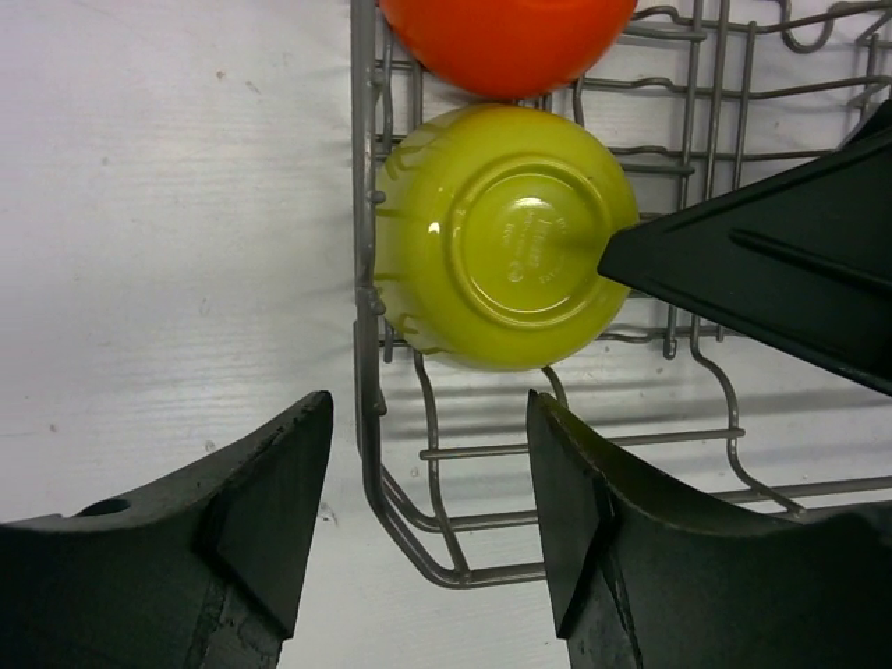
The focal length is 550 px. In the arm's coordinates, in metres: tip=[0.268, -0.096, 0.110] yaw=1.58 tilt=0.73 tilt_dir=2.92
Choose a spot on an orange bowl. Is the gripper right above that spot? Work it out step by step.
Orange bowl: pixel (506, 49)
Where the gripper would land: (388, 362)
Error right in the image: about 0.038 m
Error up in the image: about 0.121 m
Image right, in the arm's axes = (cos(yaw), sin(yaw)) = (cos(1.58), sin(1.58)) = (-0.009, 1.000)
Image up, in the arm's axes = (-sin(yaw), cos(yaw)) = (-1.000, -0.009)
Move = error right * image right + error up * image up = 0.038 * (-0.009, 1.000) + 0.121 * (-1.000, -0.009) = (-0.121, 0.037) m
Target = tip + move = (0.268, -0.096) + (-0.121, 0.037) = (0.147, -0.059) m
Distance to move = sqrt((-0.121)^2 + 0.037^2) = 0.127 m
Lined up (within 0.02 m)? 0.127 >= 0.02, so no
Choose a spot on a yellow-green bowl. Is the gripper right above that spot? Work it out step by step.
Yellow-green bowl: pixel (506, 202)
Where the gripper would land: (388, 362)
Error right in the image: about 0.035 m
Error up in the image: about 0.066 m
Image right, in the arm's axes = (cos(yaw), sin(yaw)) = (cos(1.58), sin(1.58)) = (-0.009, 1.000)
Image up, in the arm's axes = (-sin(yaw), cos(yaw)) = (-1.000, -0.009)
Move = error right * image right + error up * image up = 0.035 * (-0.009, 1.000) + 0.066 * (-1.000, -0.009) = (-0.066, 0.034) m
Target = tip + move = (0.268, -0.096) + (-0.066, 0.034) = (0.202, -0.062) m
Distance to move = sqrt((-0.066)^2 + 0.034^2) = 0.074 m
Lined up (within 0.02 m)? 0.074 >= 0.02, so no
